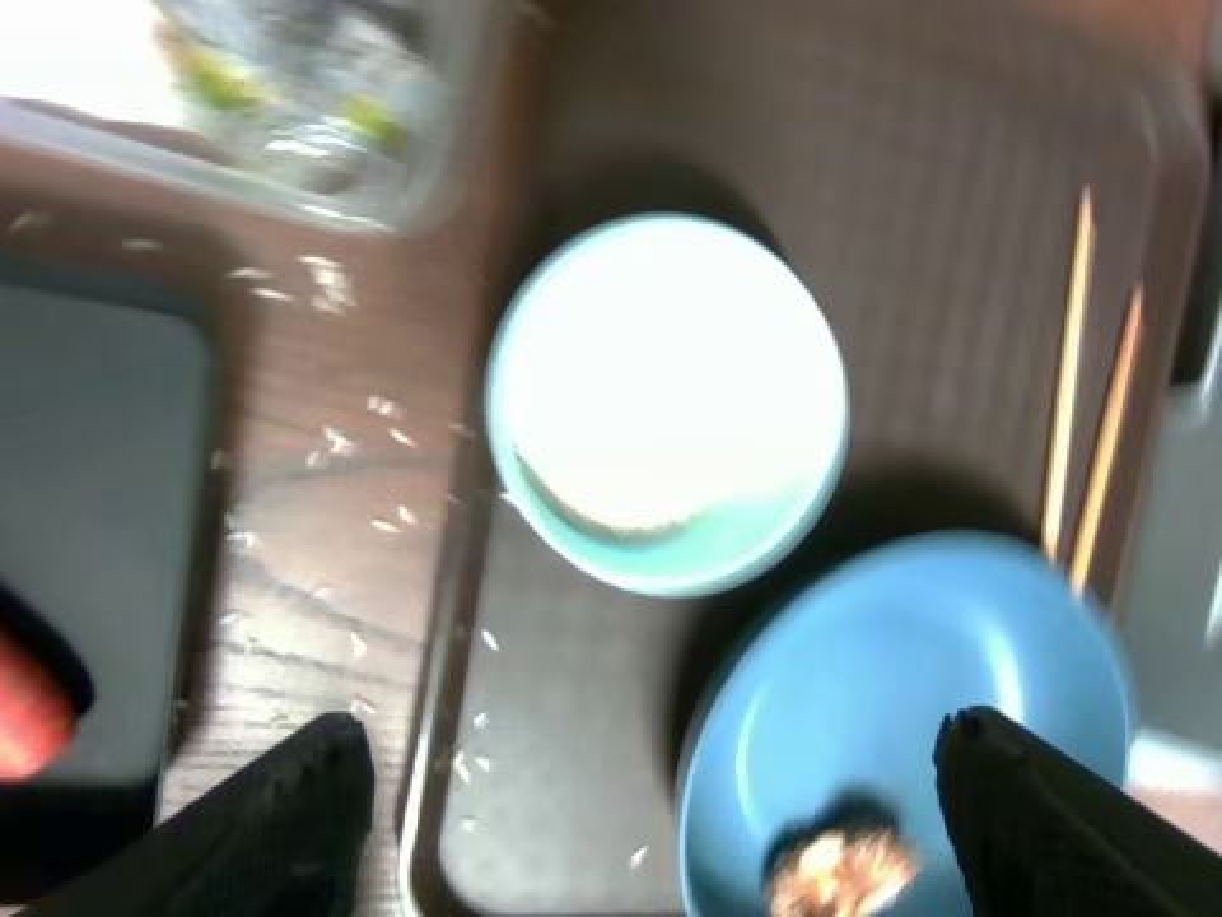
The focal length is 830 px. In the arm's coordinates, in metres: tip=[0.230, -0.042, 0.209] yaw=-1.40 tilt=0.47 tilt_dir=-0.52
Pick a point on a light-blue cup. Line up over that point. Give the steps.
Light-blue cup: at (660, 263)
Where the gripper would land: (469, 493)
Gap right in the image ≈ 0.058 m
Gap up in the image ≈ 0.080 m
Image right, in the arm's axes = (cos(yaw), sin(yaw)) = (cos(-1.40), sin(-1.40)) = (0.170, -0.985)
Image up, in the arm's axes = (-sin(yaw), cos(yaw)) = (0.985, 0.170)
Move = gap right * image right + gap up * image up = 0.058 * (0.170, -0.985) + 0.080 * (0.985, 0.170) = (0.089, -0.044) m
Goal = tip + move = (0.230, -0.042) + (0.089, -0.044) = (0.319, -0.086) m
Distance to move = sqrt(0.089^2 + (-0.044)^2) = 0.099 m
Lined up before the move (within 0.02 m)? 0.099 >= 0.02, so no
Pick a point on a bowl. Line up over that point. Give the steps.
Bowl: at (665, 368)
Where the gripper would land: (469, 493)
Gap right in the image ≈ 0.069 m
Gap up in the image ≈ 0.047 m
Image right, in the arm's axes = (cos(yaw), sin(yaw)) = (cos(-1.40), sin(-1.40)) = (0.170, -0.985)
Image up, in the arm's axes = (-sin(yaw), cos(yaw)) = (0.985, 0.170)
Move = gap right * image right + gap up * image up = 0.069 * (0.170, -0.985) + 0.047 * (0.985, 0.170) = (0.058, -0.060) m
Goal = tip + move = (0.230, -0.042) + (0.058, -0.060) = (0.288, -0.102) m
Distance to move = sqrt(0.058^2 + (-0.060)^2) = 0.083 m
Lined up before the move (within 0.02 m)? 0.083 >= 0.02, so no
